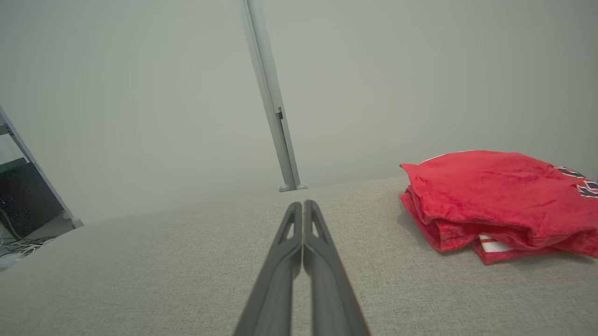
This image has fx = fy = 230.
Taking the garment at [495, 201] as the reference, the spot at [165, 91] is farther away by 500 mm.
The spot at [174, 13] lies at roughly 624 mm from the camera.
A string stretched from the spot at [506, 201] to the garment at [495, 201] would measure 10 mm.
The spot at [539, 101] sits 598 mm from the camera.
